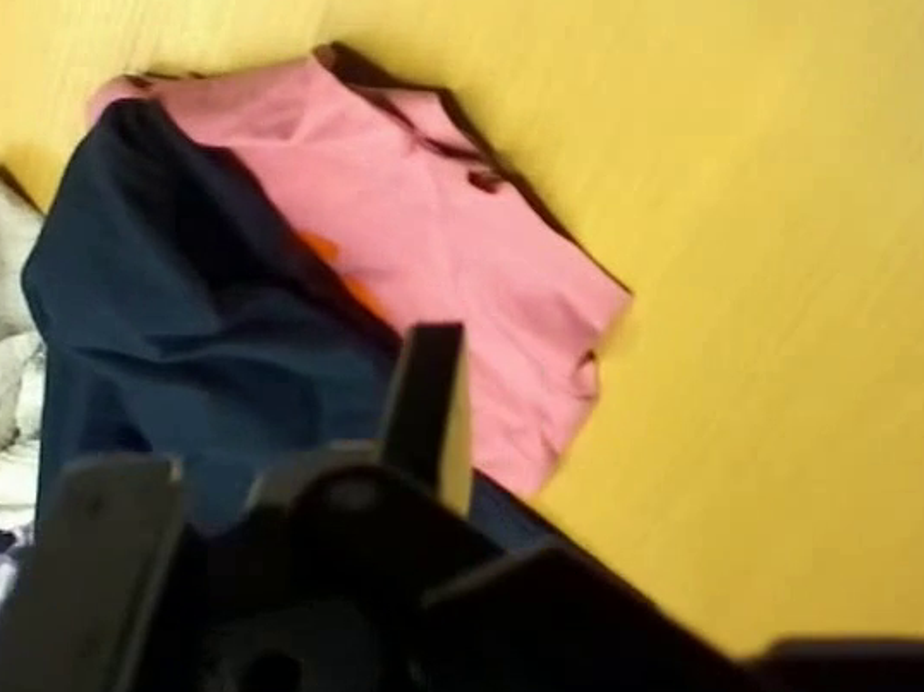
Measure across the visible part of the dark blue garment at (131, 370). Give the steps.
Physical size: about 14.0 cm
Edges: (40, 453), (288, 228)
Size in the image = sqrt((288 - 40)^2 + (453 - 228)^2) = 335 px
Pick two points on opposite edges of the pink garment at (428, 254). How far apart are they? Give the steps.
Physical size: about 20.7 cm
Edges: (230, 74), (592, 404)
Size in the image = sqrt((592 - 230)^2 + (404 - 74)^2) = 490 px
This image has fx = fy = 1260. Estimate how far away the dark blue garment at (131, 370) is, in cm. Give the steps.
Distance from the camera = focal length * physical size / size in the image = 1260 * 14.0 / 335 = 52.7 cm
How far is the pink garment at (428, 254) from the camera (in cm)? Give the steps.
Distance from the camera = focal length * physical size / size in the image = 1260 * 20.7 / 490 = 53.2 cm
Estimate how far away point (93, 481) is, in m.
0.11
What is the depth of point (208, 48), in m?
0.54
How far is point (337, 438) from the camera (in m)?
0.52
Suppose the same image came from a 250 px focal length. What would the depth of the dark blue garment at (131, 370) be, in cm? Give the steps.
Distance from the camera = focal length * physical size / size in the image = 250 * 14.0 / 335 = 10.4 cm
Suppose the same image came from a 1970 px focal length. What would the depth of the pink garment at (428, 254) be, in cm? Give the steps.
Distance from the camera = focal length * physical size / size in the image = 1970 * 20.7 / 490 = 83.2 cm
